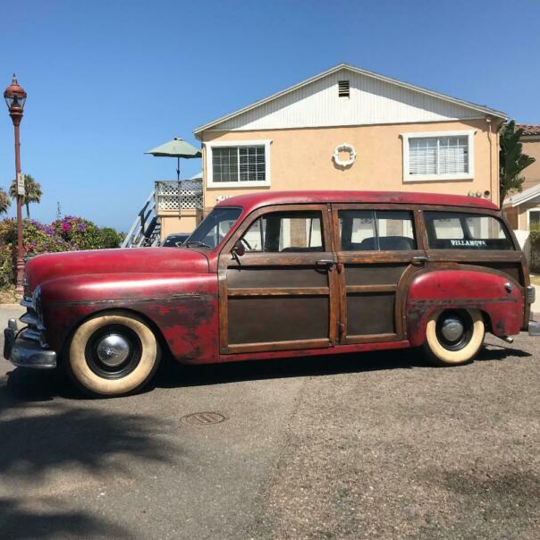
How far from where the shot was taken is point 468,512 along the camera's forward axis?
2.86 m

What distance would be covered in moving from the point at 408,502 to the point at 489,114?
1842 centimetres

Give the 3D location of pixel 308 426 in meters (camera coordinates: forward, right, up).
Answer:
(4.13, 0.28, -1.14)

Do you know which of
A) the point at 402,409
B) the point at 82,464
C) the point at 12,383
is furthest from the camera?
the point at 12,383

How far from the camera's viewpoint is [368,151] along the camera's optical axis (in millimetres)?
19647

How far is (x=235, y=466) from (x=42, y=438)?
1.42 m

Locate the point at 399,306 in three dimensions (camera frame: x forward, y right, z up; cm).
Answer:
(564, 129, -36)

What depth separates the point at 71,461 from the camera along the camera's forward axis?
3459 mm

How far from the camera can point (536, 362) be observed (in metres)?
6.25

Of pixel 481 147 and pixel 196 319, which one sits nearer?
pixel 196 319

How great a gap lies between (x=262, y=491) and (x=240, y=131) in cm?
1827

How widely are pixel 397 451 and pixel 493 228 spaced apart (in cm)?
353

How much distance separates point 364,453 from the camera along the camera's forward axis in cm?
360

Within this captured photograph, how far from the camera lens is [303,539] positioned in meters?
2.61

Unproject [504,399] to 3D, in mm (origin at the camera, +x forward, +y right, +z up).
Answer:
(4811, 2003, -1102)

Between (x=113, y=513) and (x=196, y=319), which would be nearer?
(x=113, y=513)

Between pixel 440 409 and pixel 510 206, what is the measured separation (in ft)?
85.0

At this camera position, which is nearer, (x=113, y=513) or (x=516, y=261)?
(x=113, y=513)

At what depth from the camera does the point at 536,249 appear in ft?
69.9

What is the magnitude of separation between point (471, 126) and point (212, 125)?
9001 millimetres

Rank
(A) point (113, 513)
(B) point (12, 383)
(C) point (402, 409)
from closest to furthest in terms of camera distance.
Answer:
(A) point (113, 513), (C) point (402, 409), (B) point (12, 383)

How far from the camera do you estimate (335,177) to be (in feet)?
65.0

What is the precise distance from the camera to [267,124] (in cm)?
2007
